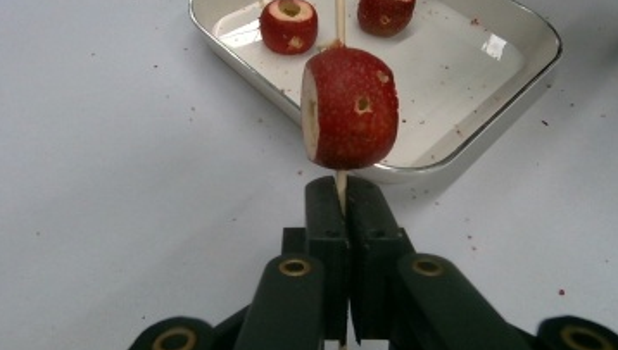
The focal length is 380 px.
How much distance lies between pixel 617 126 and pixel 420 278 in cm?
19.0

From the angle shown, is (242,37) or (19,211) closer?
(19,211)

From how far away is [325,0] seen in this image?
223 millimetres

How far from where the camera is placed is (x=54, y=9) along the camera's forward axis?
20.0 centimetres

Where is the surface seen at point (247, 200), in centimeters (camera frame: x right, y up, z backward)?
(-2.4, -1.0, -14.6)

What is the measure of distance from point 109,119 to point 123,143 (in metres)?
0.016

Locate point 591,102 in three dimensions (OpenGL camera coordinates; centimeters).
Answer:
(14.8, 3.8, -20.0)

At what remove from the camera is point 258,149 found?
6.32 inches

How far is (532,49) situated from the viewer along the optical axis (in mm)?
208

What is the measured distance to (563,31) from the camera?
235 millimetres

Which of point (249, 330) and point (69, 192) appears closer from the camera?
point (249, 330)

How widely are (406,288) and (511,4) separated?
21.0 centimetres

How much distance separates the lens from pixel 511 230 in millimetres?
150

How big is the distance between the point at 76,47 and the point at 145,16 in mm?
40

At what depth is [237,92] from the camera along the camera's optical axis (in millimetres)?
178

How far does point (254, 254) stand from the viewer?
5.27 inches

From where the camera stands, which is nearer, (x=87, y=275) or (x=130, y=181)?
(x=87, y=275)

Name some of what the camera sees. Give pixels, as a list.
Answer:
- thin wooden skewer [337, 6]
